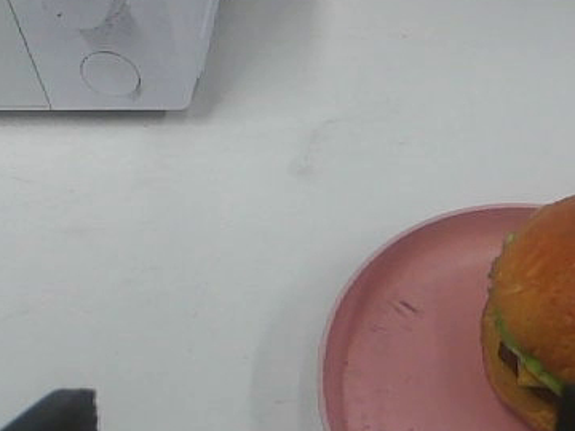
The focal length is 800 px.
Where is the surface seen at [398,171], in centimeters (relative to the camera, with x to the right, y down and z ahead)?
(7.0, -2.8, 49.9)

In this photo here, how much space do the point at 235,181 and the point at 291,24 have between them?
0.558 feet

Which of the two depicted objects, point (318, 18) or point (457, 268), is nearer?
point (457, 268)

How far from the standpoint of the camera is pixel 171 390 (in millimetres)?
405

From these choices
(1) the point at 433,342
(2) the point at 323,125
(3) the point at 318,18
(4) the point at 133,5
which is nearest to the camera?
(1) the point at 433,342

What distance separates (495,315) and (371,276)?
8.5cm

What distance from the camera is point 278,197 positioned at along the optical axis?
0.492m

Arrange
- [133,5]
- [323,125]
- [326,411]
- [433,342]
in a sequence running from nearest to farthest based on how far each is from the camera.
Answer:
[326,411]
[433,342]
[133,5]
[323,125]

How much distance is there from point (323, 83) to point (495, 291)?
0.268 m

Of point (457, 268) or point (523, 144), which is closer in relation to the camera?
point (457, 268)

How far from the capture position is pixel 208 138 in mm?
533

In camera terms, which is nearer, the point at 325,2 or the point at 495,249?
the point at 495,249

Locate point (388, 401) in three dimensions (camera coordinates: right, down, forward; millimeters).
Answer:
(49, 90, 382)

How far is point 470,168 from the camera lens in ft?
1.628

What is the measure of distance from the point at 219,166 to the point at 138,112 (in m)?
0.082

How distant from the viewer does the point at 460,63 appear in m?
0.568

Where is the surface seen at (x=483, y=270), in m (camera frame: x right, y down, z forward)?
(0.106, 0.030, 0.427)

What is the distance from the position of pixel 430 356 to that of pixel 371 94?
21.9 centimetres

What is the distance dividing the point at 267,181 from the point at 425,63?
0.519 ft

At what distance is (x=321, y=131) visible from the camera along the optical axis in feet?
1.737

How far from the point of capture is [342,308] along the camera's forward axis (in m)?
0.398

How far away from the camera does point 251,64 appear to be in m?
0.584

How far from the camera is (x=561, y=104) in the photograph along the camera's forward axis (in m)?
0.531
